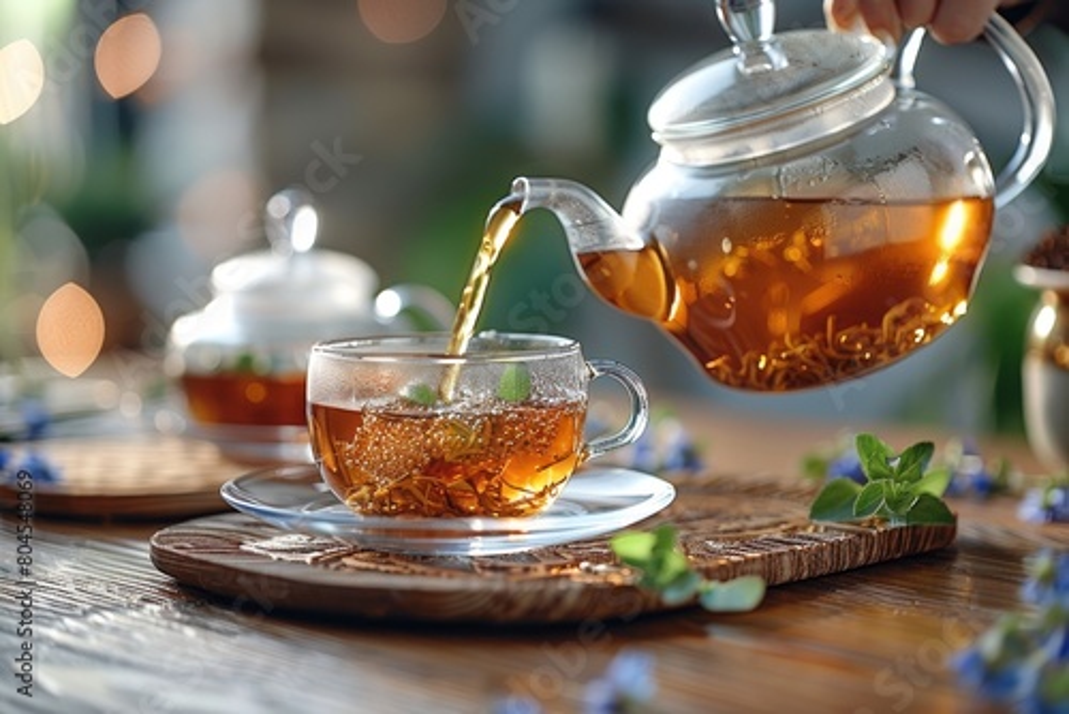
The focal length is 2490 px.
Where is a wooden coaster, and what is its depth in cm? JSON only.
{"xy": [541, 573], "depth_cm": 77.1}
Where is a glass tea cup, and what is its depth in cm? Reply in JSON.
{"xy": [458, 424], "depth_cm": 79.8}
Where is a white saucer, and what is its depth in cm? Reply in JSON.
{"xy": [452, 533], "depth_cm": 78.1}
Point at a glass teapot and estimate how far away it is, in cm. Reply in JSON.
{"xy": [281, 326], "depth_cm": 109.4}
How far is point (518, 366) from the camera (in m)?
0.803
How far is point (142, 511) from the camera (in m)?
0.939
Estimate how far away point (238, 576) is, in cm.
77.9
